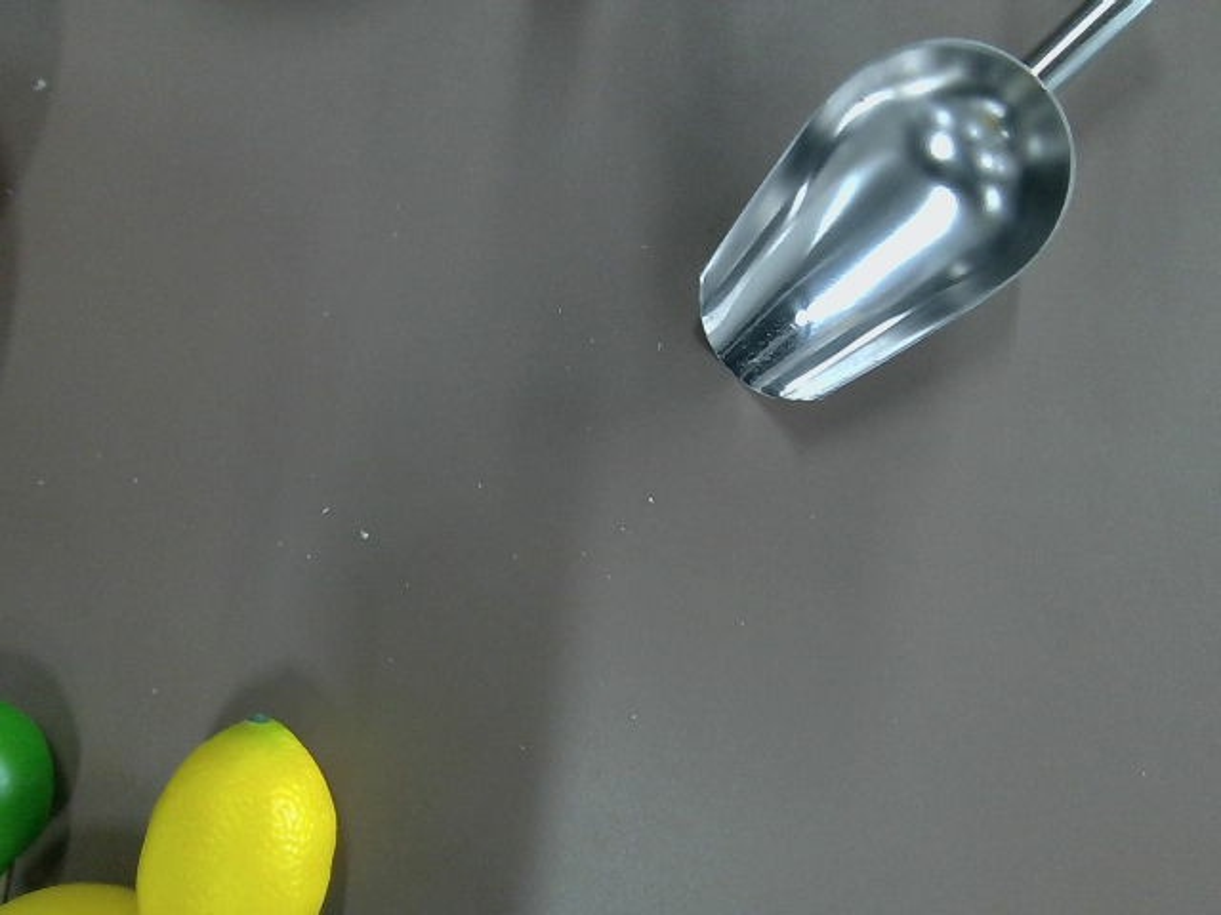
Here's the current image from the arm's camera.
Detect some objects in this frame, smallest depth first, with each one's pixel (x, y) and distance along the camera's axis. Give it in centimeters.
yellow lemon: [247, 824]; 30.3 cm
metal scoop: [937, 172]; 33.7 cm
green lime: [25, 757]; 34.0 cm

